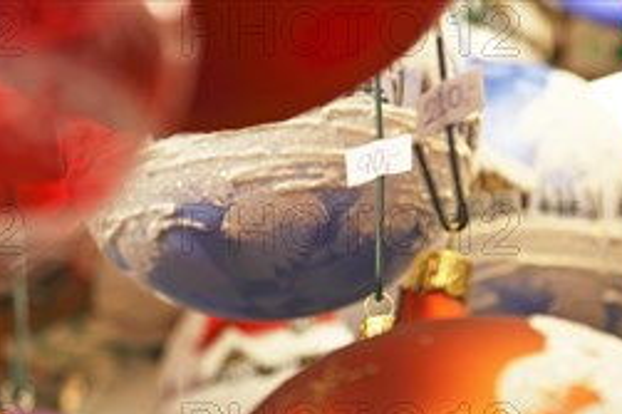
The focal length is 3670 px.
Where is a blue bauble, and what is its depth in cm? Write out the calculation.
Pixel: (281, 207)
Endpoints: (112, 256), (469, 152)
Size in the image = √((469 − 112)² + (256 − 152)²) = 372 px
Actual size ≈ 7.7 cm
Depth = focal length × actual size / size in the image = 3670 × 7.7 / 372 = 76.0 cm
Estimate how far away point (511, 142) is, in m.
0.826
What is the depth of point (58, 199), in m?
0.589
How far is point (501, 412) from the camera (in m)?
0.605
